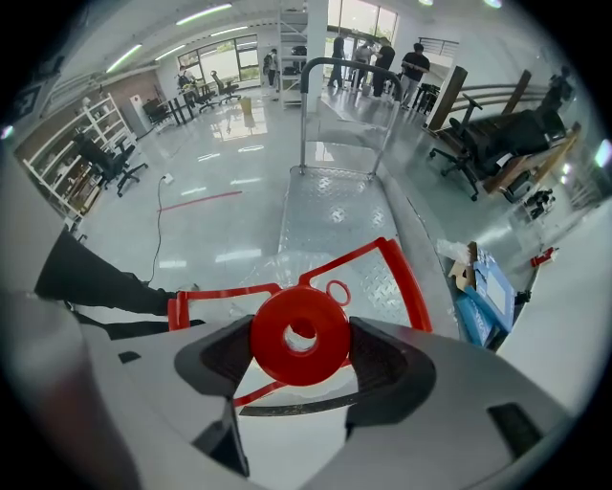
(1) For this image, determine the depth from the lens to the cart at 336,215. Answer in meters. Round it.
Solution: Depth: 0.74 meters.
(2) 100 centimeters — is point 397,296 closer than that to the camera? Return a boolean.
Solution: True
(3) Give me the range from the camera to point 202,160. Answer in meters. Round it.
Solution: About 1.33 meters from the camera.
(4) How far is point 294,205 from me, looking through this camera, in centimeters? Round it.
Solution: About 77 centimeters from the camera.
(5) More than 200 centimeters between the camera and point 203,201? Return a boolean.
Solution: False
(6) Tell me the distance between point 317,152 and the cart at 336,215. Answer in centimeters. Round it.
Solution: About 93 centimeters.
